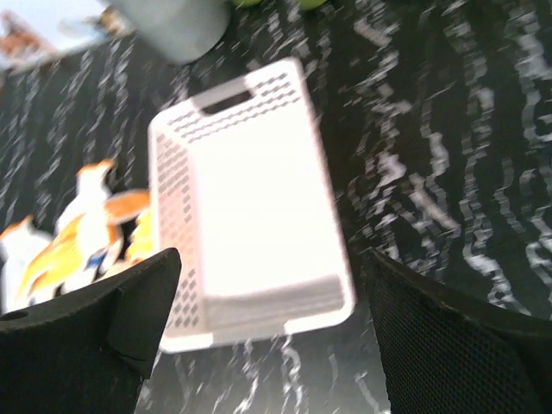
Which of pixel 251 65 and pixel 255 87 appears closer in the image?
pixel 255 87

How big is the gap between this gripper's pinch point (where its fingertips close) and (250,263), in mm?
285

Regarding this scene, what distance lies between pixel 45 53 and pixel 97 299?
913mm

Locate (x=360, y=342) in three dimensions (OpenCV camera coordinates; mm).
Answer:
(89, 141, 360)

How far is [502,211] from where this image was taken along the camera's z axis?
0.343 meters

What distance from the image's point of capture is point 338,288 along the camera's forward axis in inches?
15.03

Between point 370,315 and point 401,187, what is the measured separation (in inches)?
5.79

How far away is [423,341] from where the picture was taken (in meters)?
0.089

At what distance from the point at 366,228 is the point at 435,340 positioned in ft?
1.029

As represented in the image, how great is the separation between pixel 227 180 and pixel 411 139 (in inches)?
9.62

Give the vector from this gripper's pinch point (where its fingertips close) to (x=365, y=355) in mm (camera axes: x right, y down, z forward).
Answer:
(96, 133, 205)

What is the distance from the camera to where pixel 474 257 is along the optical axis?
341 millimetres

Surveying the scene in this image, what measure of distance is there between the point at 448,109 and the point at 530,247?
173 mm

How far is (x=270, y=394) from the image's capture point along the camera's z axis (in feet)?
1.244

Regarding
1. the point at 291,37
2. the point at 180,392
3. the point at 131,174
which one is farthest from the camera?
the point at 131,174

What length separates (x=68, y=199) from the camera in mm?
592

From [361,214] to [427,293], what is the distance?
31.0 centimetres

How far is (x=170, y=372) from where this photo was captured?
0.432 metres

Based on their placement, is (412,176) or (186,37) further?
(186,37)

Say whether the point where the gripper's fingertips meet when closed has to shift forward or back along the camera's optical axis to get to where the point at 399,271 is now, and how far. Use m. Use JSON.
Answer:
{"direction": "back", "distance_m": 0.038}

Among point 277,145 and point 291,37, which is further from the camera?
point 291,37

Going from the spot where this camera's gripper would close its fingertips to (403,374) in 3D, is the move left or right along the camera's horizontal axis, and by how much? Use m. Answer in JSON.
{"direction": "right", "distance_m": 0.041}

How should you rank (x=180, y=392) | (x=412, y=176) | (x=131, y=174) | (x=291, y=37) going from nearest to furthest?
(x=412, y=176), (x=180, y=392), (x=291, y=37), (x=131, y=174)

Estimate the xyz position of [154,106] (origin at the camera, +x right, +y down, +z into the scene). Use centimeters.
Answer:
(-20.7, -17.7, 57.3)

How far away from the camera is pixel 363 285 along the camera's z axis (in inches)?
14.70

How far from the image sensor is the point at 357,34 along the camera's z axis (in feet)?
1.520

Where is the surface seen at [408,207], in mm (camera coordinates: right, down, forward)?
(147, -4, 378)
